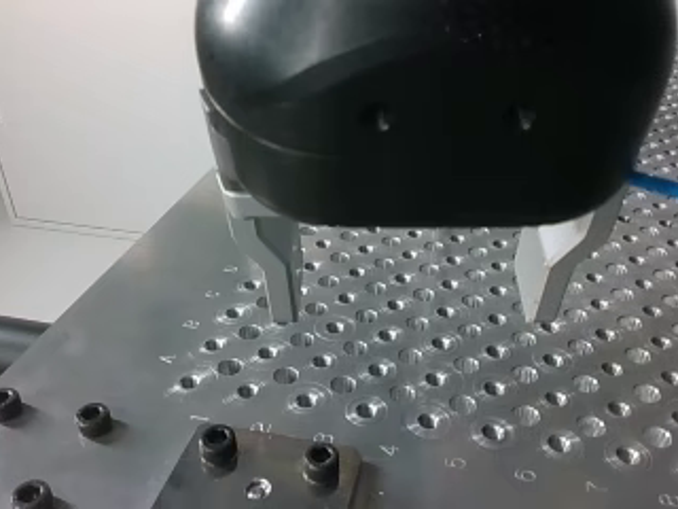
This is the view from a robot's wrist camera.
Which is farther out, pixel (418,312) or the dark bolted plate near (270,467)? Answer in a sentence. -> Between pixel (418,312) and the dark bolted plate near (270,467), the one lying at greater depth is pixel (418,312).
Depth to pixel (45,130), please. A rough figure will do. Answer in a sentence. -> Pixel (45,130) has a depth from the camera of 152 cm.
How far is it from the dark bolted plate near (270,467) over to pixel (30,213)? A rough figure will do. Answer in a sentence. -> As the crow flies, the dark bolted plate near (270,467) to pixel (30,213) is 166 cm.
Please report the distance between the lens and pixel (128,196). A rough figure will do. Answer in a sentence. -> The distance between the lens and pixel (128,196) is 156 cm.
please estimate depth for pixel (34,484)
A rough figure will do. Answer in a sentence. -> Relative to the camera, pixel (34,484) sits at a depth of 17 cm.
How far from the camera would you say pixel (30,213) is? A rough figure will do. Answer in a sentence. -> Pixel (30,213) sits 166 cm from the camera.
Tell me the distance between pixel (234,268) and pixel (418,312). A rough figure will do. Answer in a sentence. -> The 3D distance between pixel (234,268) and pixel (418,312) comes to 8 cm.
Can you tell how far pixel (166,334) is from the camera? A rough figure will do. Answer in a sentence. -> The depth at pixel (166,334) is 24 cm.
